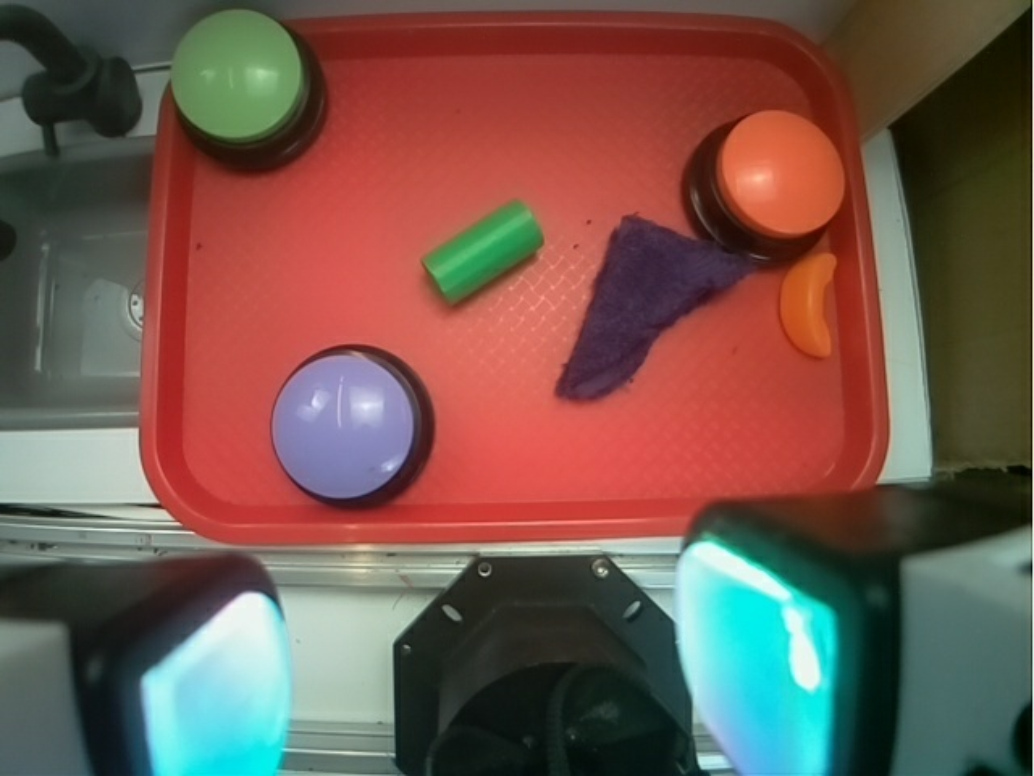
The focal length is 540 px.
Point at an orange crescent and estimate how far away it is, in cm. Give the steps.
Pixel: (807, 303)
Endpoints: (803, 352), (809, 255)
Size in pixels = √((809 - 803)² + (352 - 255)²) = 97 px
Real size ≈ 6.2 cm
Depth = focal length × real size / size in pixels = 540 × 6.2 / 97 = 34.5 cm
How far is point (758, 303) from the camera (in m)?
0.33
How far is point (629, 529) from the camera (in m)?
0.31
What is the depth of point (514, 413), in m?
0.32
